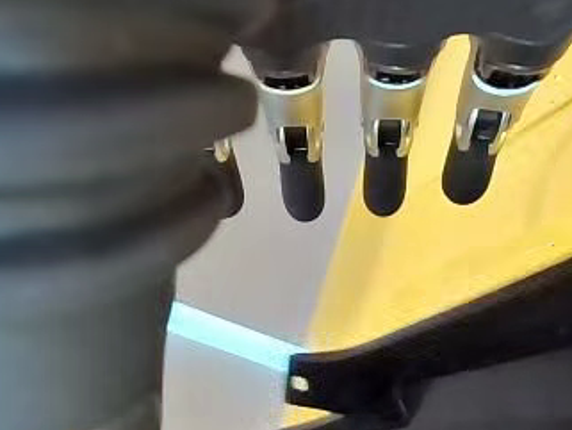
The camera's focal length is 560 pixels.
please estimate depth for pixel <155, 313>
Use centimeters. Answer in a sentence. Pixel <155, 313> is at a depth of 7 centimeters.
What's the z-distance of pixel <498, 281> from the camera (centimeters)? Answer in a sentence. The distance between the lens and pixel <498, 281> is 19 centimeters.
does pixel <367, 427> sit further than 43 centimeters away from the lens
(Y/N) N
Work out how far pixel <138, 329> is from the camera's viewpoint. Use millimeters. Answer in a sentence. Looking through the camera, pixel <138, 329> is about 68 millimeters away.
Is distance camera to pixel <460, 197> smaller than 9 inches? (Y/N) Y
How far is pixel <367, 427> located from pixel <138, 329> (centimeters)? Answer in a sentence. In the real scene, pixel <367, 427> and pixel <138, 329> are separated by 18 centimeters, point to point.
